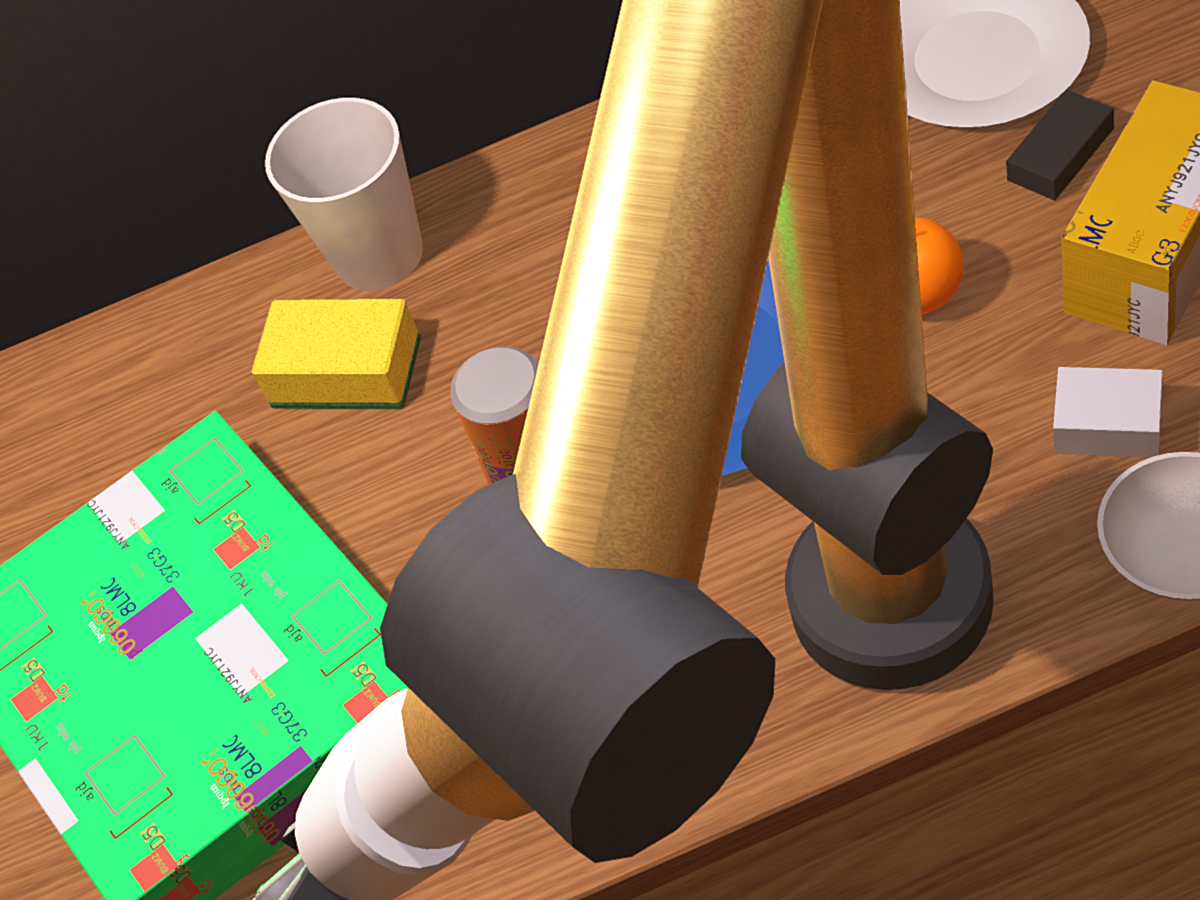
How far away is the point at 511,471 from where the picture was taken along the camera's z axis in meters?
1.204

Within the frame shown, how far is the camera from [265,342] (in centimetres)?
135.4

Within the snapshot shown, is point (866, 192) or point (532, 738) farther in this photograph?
point (866, 192)

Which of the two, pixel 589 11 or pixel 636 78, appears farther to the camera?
pixel 589 11

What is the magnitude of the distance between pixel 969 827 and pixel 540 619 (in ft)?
4.291

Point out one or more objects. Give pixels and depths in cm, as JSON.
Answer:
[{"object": "box", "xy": [1060, 144], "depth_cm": 134.1}, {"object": "block", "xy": [1108, 412], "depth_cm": 121.3}]

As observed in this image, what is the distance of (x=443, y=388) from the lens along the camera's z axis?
53.37 inches

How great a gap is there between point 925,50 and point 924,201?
0.429 ft

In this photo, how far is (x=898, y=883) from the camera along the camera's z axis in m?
1.854

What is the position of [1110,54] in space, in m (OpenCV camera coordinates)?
(0.338, -0.262, 1.403)

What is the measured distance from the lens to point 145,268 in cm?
160.2

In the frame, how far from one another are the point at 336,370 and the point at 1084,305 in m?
0.462

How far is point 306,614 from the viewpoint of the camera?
1.216 m

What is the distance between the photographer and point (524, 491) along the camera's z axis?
2.197ft

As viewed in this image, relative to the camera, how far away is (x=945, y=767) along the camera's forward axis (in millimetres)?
1907

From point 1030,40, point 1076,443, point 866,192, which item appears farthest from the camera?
point 1030,40

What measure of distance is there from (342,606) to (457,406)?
13.8 cm

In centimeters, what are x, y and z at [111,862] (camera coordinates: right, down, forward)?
(-26.5, 22.4, 114.9)
